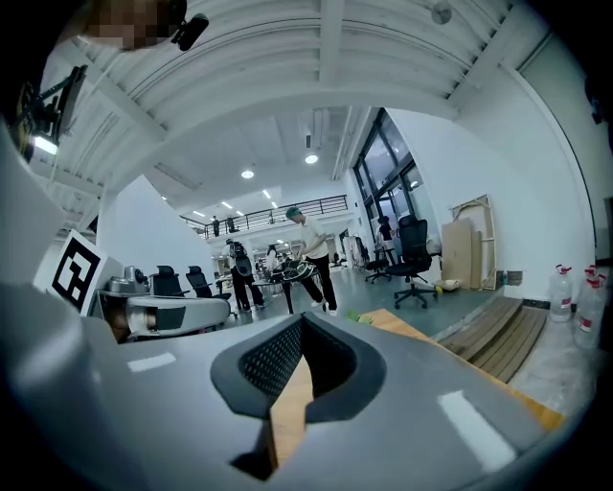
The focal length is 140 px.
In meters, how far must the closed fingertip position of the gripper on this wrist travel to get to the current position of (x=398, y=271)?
1.994

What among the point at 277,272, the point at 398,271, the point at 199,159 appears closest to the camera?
the point at 277,272

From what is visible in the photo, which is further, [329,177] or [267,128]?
[329,177]

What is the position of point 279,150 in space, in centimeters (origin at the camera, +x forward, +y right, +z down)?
(502.2, -105.6, -363.1)

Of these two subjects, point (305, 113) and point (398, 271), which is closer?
point (398, 271)

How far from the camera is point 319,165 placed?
243.53 inches

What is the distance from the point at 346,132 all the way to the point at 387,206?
9.355 feet

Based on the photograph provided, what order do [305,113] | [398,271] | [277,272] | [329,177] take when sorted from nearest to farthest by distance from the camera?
[277,272]
[398,271]
[305,113]
[329,177]

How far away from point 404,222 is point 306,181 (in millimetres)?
5818

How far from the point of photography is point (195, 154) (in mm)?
4129

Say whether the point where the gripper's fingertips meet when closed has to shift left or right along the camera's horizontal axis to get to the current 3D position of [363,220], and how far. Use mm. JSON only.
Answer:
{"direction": "right", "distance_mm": 2321}

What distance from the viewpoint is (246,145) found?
4.464 metres

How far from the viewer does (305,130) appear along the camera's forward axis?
396.4 cm

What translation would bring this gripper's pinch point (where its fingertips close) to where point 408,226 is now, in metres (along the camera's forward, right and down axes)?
(1.835, 1.572, -0.306)

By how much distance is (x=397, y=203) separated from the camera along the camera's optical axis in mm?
3694

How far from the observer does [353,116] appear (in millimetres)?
3420

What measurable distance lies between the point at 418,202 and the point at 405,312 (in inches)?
107.36

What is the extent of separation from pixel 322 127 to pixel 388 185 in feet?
9.695

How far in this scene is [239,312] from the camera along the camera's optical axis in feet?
9.291

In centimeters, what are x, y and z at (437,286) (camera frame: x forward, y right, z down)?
(172.4, 200.9, 66.0)

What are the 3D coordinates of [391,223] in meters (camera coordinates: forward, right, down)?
(4.235, 2.725, -0.622)

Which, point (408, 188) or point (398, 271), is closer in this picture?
point (398, 271)

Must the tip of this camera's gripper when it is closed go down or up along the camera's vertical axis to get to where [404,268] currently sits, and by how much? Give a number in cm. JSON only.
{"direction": "down", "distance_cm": 28.1}

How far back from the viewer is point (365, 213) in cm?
561.3

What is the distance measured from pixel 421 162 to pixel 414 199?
3.714 feet

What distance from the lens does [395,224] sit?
4038 millimetres

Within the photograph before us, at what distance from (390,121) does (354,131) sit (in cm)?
144.6
